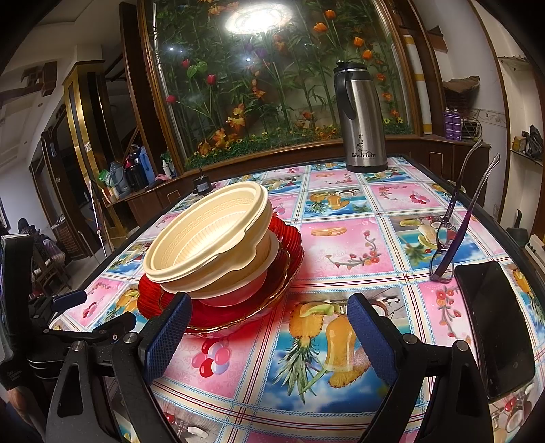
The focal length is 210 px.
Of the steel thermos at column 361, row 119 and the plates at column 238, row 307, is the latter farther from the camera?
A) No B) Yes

A

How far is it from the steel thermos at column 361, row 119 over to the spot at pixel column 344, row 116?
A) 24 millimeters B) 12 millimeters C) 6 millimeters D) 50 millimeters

D

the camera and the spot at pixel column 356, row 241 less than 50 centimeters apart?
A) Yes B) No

A

